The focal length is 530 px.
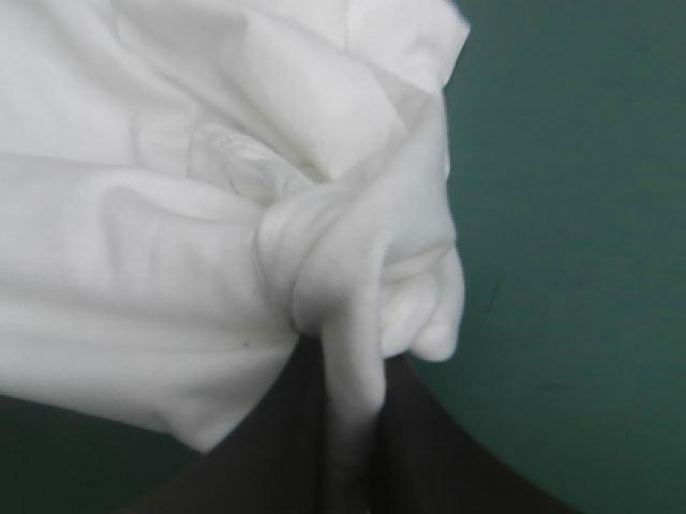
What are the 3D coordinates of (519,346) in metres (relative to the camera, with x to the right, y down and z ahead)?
(0.077, 0.050, 0.232)

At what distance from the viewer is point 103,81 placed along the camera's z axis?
224 millimetres

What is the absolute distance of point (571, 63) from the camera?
0.228m

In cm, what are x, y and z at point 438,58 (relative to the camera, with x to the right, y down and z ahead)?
(4.2, -7.5, 23.0)

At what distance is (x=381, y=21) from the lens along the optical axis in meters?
0.229

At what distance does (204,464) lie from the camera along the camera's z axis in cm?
7.0

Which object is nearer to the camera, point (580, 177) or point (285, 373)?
point (285, 373)

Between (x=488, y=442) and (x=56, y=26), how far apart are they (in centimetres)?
25.5

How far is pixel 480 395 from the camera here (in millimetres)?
234

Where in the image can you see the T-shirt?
[355,269]

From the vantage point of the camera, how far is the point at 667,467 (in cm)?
22.7

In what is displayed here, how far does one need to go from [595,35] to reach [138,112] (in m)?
0.196

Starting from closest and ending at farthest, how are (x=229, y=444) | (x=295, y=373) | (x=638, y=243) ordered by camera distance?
(x=229, y=444), (x=295, y=373), (x=638, y=243)

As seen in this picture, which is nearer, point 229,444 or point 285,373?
point 229,444

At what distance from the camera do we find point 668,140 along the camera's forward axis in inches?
8.87

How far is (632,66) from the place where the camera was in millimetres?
226

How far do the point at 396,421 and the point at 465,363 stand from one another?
161mm

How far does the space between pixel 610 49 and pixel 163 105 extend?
19.0 centimetres
